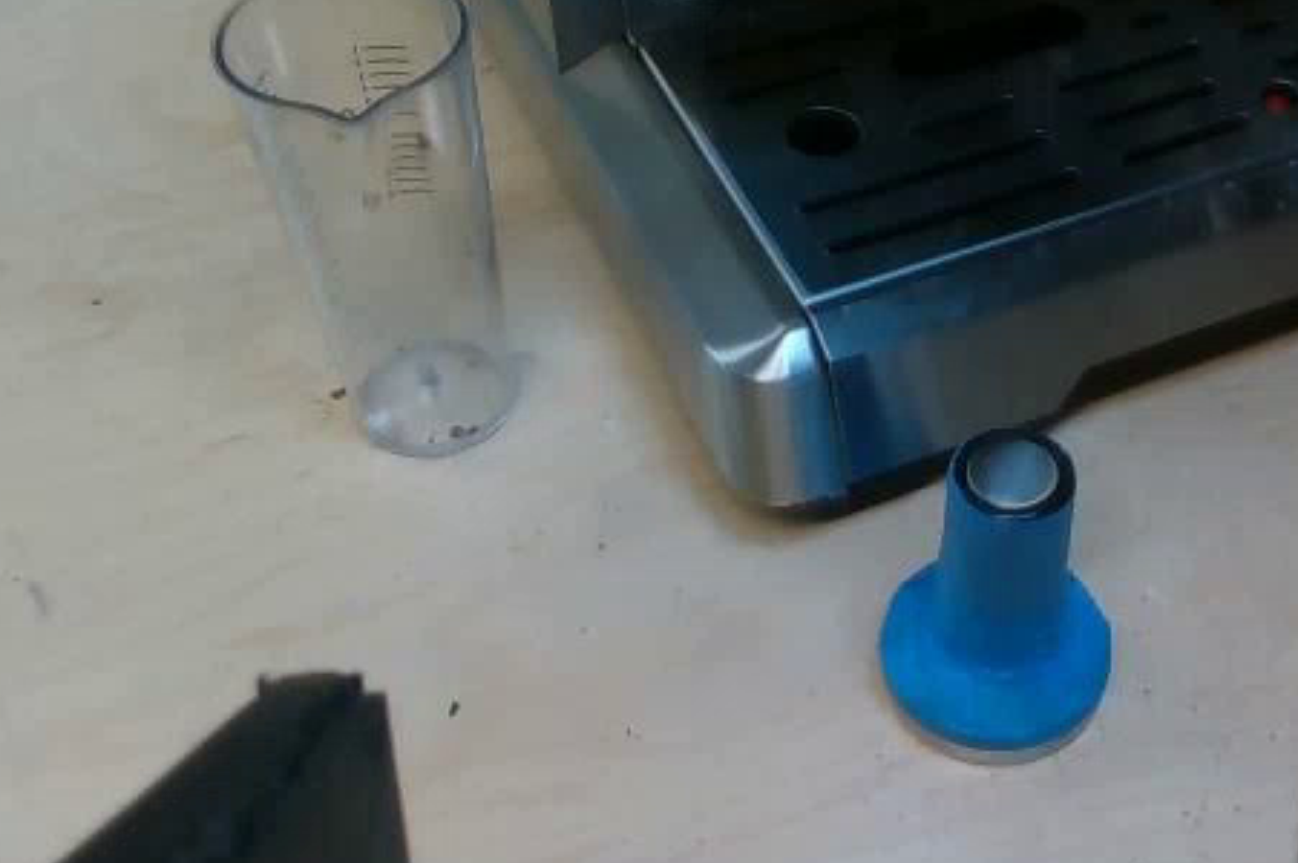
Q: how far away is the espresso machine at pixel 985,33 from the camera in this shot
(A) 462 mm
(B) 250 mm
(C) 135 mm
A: (A) 462 mm
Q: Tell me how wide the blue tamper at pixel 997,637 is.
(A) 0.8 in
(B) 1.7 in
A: (B) 1.7 in
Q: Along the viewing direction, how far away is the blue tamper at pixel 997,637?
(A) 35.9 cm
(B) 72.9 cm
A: (A) 35.9 cm
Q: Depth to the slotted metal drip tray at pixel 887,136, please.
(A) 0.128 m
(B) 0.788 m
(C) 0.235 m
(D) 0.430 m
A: (D) 0.430 m
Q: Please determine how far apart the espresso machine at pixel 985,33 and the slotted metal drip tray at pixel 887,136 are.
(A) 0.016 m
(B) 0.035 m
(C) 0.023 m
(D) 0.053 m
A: (D) 0.053 m
